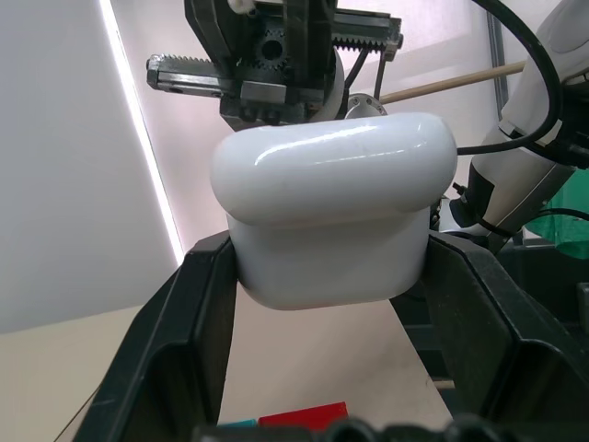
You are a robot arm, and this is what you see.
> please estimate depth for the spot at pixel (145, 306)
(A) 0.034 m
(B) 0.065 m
(B)
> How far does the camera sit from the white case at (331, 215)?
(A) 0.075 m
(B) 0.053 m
(A)
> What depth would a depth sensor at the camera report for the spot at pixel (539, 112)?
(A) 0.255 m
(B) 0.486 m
(A)
